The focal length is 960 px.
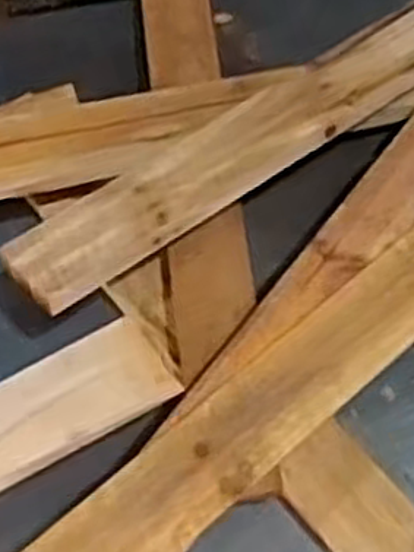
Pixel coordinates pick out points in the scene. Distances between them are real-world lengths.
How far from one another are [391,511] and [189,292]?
176 millimetres

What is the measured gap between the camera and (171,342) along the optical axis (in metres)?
0.58

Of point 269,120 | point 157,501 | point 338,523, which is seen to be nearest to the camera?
point 157,501

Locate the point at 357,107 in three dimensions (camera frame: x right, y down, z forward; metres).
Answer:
(0.097, -0.109, 0.614)

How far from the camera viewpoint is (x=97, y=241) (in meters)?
0.56

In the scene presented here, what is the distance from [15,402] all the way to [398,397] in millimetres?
228

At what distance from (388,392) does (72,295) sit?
0.649ft

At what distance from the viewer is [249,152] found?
0.60 meters

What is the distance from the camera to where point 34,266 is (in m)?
0.56

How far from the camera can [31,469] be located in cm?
49.5

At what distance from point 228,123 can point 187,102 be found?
0.122 ft

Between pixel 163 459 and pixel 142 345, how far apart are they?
0.06 m

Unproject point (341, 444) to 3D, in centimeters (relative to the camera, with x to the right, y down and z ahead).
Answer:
(7.7, 9.7, 54.9)

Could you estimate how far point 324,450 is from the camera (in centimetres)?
54.5

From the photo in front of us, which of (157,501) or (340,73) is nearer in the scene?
(157,501)

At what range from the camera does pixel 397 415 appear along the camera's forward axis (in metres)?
0.57

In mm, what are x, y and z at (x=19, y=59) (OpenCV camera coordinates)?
(-138, -161, 730)

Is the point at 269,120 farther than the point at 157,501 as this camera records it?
Yes

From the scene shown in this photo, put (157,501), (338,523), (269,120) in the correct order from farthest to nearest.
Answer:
(269,120), (338,523), (157,501)

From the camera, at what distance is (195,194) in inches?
22.80

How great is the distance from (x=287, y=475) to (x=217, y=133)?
0.22 metres

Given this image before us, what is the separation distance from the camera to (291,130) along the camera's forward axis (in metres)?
0.60
